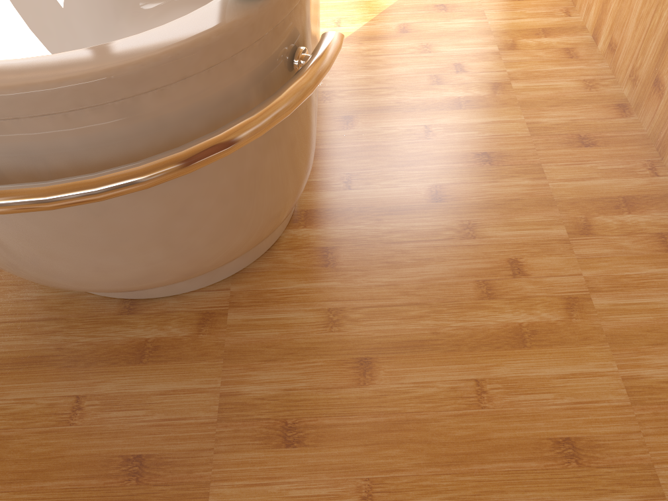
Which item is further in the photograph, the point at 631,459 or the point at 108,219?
the point at 631,459

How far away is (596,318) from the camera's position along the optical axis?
4.29 feet

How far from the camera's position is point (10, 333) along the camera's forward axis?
133 cm

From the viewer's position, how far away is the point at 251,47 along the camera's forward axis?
0.88 metres

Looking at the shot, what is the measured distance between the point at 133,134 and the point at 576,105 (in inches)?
56.0

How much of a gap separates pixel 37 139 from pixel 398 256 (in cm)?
86

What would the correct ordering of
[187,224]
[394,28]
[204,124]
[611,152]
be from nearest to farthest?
1. [204,124]
2. [187,224]
3. [611,152]
4. [394,28]

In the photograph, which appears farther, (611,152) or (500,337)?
(611,152)

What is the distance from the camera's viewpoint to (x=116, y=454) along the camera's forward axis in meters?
1.15

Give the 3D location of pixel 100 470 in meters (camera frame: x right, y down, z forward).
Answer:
(-0.45, 0.42, 1.13)

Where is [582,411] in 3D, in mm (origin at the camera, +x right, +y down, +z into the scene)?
(495, 322, 1171)

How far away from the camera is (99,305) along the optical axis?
137 cm

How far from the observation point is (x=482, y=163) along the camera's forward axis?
1.64 metres

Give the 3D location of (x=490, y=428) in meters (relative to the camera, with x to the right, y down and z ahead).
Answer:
(0.31, 0.35, 1.16)

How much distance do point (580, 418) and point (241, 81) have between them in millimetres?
904

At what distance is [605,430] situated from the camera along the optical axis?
1146 mm

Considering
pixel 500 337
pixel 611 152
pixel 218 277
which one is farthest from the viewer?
pixel 611 152

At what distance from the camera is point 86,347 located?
130 cm

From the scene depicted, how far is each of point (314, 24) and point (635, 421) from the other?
102 cm

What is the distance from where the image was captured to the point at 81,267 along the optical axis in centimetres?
106

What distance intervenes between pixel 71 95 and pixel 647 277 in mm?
1265

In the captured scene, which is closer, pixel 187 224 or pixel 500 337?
pixel 187 224

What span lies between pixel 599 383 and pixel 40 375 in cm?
118
